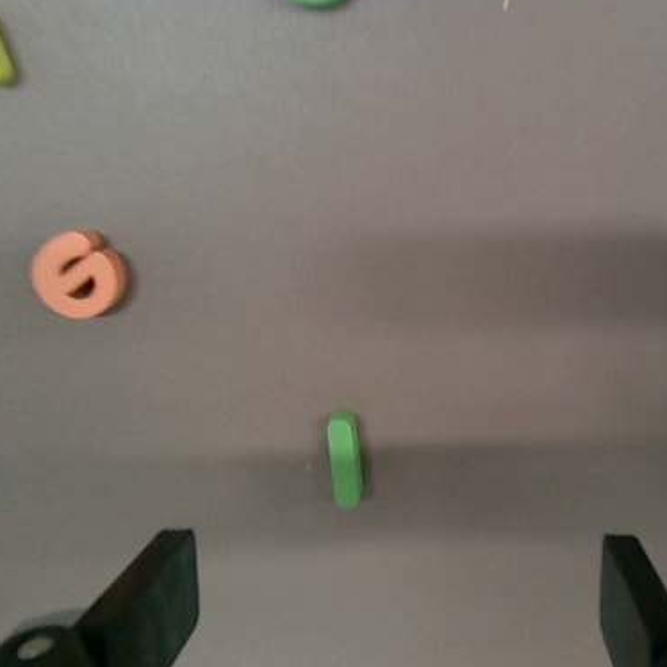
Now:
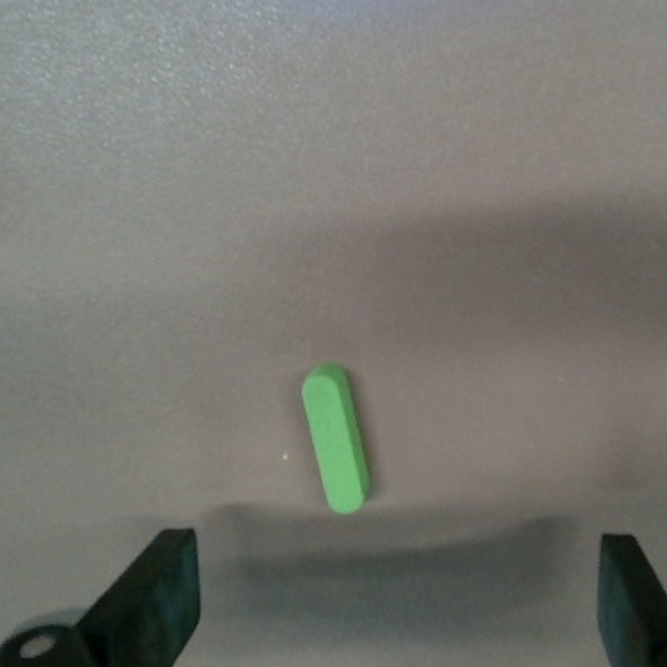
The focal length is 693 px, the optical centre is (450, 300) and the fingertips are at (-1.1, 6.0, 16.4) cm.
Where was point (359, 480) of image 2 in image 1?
[358, 488]
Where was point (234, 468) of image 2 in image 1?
[270, 470]
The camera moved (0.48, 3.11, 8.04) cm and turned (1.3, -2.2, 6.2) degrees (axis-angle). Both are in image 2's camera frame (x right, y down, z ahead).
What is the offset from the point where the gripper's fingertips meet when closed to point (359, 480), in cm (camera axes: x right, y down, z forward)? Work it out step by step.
Same point in image 1: (358, 488)
Lens distortion: small
With the camera's turn undone = (358, 488) rotated by (-1.3, 2.2, -6.2) degrees = (406, 512)
Shift in x = 406 - 359 = 47 px
Pixels from centre = 406 - 450 = -44 px
Depth = (focal length * move right - pixels from centre * move ahead) / shift = (693 * 0.48 - (-44) * 8.04) / 47 = (332.64 - (-353.76)) / 47 = 686.4 / 47 = 14.6 cm
Right of the camera = (x - centre x) * depth / focal length = (359 - 450) * 14.6 / 693 = -1.9 cm
Down from the camera = (y - centre y) * depth / focal length = (480 - 300) * 14.6 / 693 = 3.8 cm
From the fingertips = (right, down, depth) - fingertips = (-1.9, 3.8, 14.6) - (-1.1, 6.0, 16.4) = (-0.8, -2.2, -1.8) cm
Between the fingers? no
